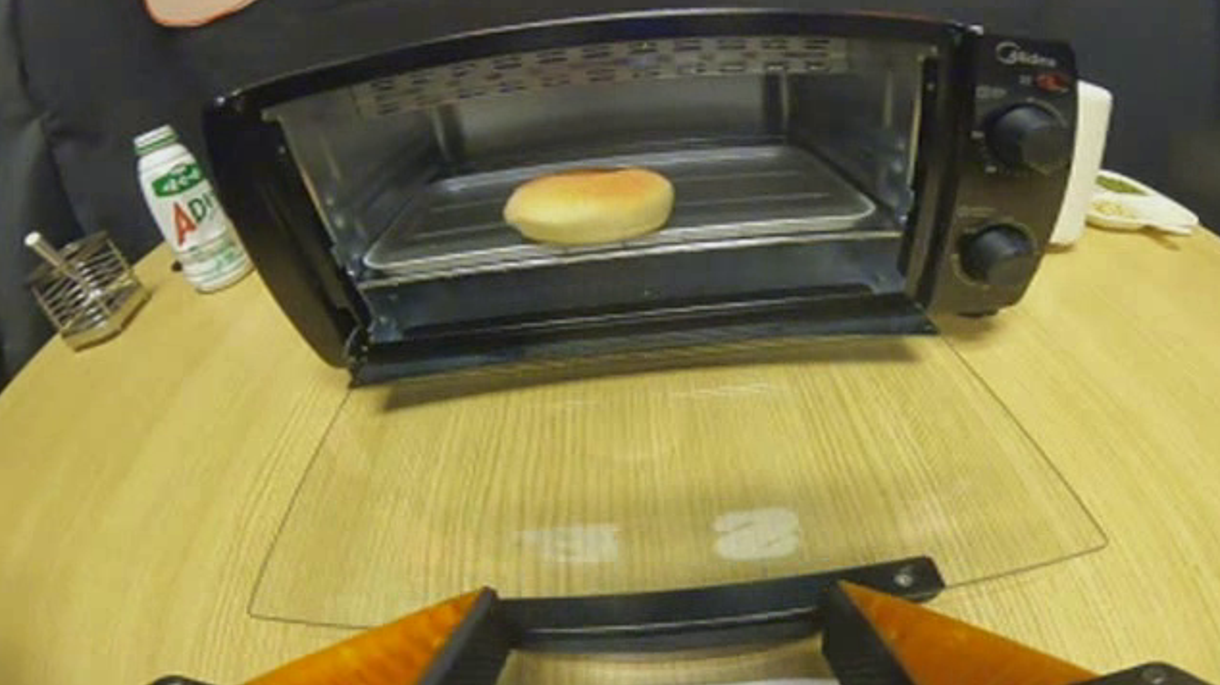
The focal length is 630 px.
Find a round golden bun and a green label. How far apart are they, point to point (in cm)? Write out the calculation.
Round golden bun: pixel (587, 206), depth ≈ 23.8 cm
Green label: pixel (181, 183), depth ≈ 41.4 cm
Offset in the image plane ≈ 42.0 cm
Depth offset = 41.4 − 23.8 = 17.6 cm
Distance = √(offset in the image plane² + depth offset²) = √(42.0² + 17.6²) = 45.5 cm
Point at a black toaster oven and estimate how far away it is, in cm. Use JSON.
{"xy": [1020, 83], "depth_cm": 20.4}
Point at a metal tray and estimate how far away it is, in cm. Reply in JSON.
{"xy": [761, 199], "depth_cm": 31.1}
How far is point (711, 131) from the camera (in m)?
0.414
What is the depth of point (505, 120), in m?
0.409
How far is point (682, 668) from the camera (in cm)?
17.9
